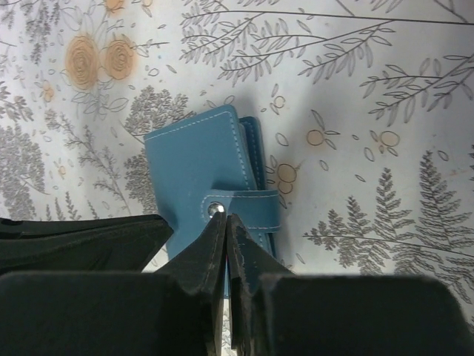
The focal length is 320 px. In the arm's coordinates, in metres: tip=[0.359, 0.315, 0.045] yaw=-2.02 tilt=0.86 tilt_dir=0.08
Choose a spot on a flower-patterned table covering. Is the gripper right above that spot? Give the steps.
Flower-patterned table covering: pixel (387, 85)
Going straight down, the gripper lands at: (262, 204)
Offset right in the picture ≈ 0.060 m
Offset up in the picture ≈ 0.061 m
Picture right, in the arm's axes = (cos(yaw), sin(yaw)) = (cos(-2.02), sin(-2.02)) = (-0.434, -0.901)
Picture up, in the arm's axes = (-sin(yaw), cos(yaw)) = (0.901, -0.434)
Move = offset right × picture right + offset up × picture up = 0.060 × (-0.434, -0.901) + 0.061 × (0.901, -0.434) = (0.029, -0.081) m
Target = tip + move = (0.359, 0.315) + (0.029, -0.081) = (0.388, 0.234) m
Length of the move = √(0.029² + (-0.081)²) = 0.086 m
Lined up (within 0.02 m)? 0.086 ≥ 0.02, so no
